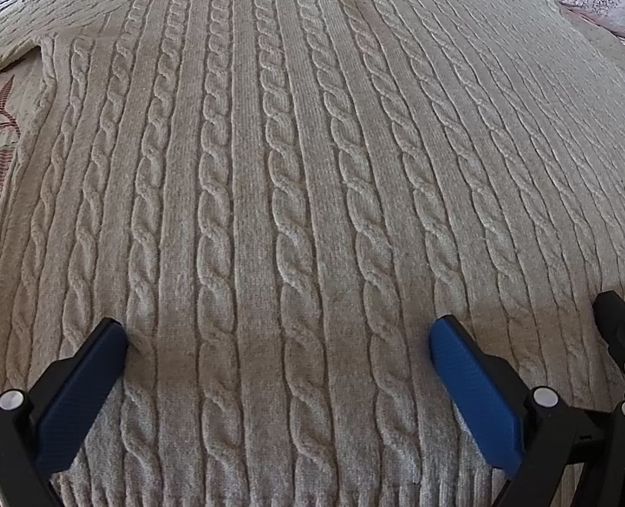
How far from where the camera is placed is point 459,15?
218 mm

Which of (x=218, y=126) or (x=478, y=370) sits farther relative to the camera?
(x=218, y=126)

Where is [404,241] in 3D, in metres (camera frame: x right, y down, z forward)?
(0.033, -0.004, 0.128)

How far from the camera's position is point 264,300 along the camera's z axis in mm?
115

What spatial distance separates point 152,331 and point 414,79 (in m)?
0.17

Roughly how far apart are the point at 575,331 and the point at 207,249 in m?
0.15

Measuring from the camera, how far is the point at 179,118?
0.14m

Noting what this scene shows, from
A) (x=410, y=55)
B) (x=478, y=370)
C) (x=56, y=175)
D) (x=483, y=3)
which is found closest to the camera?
(x=478, y=370)

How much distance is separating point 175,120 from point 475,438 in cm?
16.2

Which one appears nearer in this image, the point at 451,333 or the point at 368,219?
the point at 451,333

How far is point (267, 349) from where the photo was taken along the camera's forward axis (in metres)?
0.11

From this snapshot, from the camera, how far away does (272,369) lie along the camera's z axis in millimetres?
106

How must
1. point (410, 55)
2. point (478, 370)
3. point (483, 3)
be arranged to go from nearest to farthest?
point (478, 370) → point (410, 55) → point (483, 3)

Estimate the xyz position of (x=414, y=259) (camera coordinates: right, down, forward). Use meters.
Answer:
(0.036, 0.003, 0.125)

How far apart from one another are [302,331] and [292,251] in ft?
0.09

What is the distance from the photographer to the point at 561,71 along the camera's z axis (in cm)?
20.2

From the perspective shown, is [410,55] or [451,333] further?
[410,55]

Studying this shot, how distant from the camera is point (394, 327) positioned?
11.5 centimetres

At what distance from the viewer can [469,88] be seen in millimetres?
171

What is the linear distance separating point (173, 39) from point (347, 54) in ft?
0.33

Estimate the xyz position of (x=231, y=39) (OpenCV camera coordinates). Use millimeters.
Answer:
(-44, -120, 174)

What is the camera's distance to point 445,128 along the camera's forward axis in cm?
15.4

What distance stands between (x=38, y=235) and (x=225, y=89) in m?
0.11
